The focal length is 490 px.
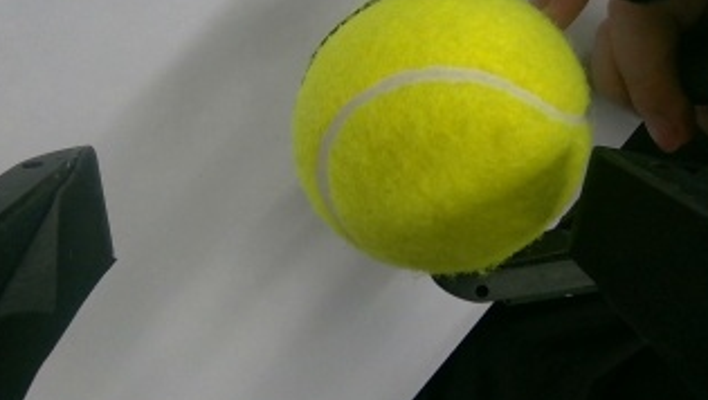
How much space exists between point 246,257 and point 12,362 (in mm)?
125

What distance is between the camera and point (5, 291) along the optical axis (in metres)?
0.06

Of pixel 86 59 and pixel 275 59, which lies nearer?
pixel 86 59

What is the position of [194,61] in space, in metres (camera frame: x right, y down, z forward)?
(-0.057, -0.049, 0.170)

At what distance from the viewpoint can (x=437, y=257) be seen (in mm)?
106

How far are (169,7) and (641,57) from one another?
0.16 m

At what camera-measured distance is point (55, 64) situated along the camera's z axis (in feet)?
0.51

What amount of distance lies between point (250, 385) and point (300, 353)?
0.076 feet

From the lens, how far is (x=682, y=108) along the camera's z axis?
6.37 inches

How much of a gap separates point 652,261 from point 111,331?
169 mm

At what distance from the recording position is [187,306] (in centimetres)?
18.0

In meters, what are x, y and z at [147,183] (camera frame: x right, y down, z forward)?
(-0.074, -0.006, 0.170)

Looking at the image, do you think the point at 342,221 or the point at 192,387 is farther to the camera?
the point at 192,387

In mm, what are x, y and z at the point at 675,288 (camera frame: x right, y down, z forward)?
(45, 13, 72)

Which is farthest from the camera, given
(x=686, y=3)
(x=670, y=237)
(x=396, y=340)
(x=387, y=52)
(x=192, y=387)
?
(x=396, y=340)

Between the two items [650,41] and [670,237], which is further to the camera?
[650,41]

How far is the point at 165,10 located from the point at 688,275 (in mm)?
165

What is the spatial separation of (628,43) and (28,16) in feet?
0.64

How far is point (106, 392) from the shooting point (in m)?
0.17

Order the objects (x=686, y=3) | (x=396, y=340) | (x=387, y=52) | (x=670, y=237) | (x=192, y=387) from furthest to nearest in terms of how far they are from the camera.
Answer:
1. (x=396, y=340)
2. (x=192, y=387)
3. (x=686, y=3)
4. (x=387, y=52)
5. (x=670, y=237)

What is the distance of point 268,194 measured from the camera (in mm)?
185

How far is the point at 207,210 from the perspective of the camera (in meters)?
0.18

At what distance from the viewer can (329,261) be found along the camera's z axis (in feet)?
0.65
